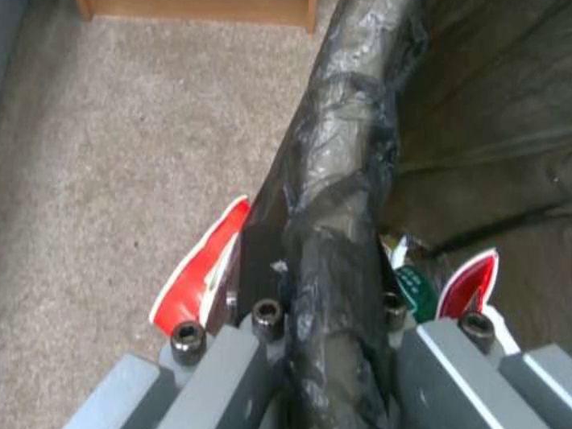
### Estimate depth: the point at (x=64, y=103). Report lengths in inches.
22.6 inches or so.

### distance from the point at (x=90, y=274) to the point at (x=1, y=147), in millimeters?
I'd say 221 millimeters.

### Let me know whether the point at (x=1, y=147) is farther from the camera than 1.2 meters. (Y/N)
N.

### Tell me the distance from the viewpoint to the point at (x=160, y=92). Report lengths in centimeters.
Its depth is about 59.6 centimeters.

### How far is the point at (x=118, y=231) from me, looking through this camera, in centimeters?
50.2 centimeters, roughly.

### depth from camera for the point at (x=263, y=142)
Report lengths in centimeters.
The point at (x=263, y=142) sits about 56.9 centimeters away.

